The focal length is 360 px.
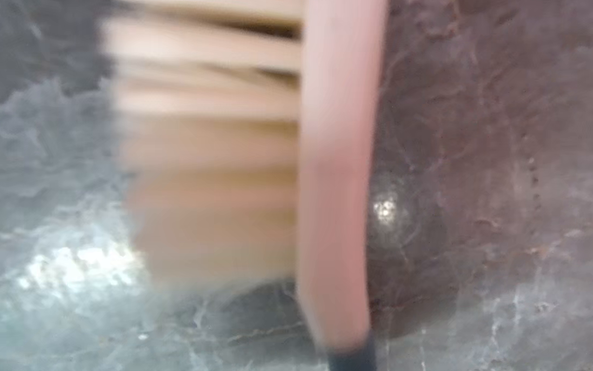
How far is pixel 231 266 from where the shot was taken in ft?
0.30

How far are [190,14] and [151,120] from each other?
0.068 feet

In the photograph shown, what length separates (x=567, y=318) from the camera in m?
0.11

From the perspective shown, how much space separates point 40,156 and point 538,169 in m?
0.11

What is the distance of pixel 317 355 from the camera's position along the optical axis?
104 mm

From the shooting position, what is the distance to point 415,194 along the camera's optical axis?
0.09m

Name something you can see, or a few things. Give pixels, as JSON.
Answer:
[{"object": "brush", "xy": [348, 103]}]

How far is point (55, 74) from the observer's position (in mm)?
75

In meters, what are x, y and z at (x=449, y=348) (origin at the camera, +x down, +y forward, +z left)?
(0.049, 0.108, -0.049)

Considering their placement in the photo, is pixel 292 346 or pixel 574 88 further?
pixel 292 346

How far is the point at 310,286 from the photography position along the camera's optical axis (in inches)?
3.65

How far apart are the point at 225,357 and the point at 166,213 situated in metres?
0.04

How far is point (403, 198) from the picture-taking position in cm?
8.8

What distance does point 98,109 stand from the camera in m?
0.08

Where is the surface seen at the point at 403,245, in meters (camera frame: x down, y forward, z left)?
(0.015, 0.092, -0.029)

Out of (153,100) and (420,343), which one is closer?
(153,100)

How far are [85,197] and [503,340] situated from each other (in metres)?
0.12
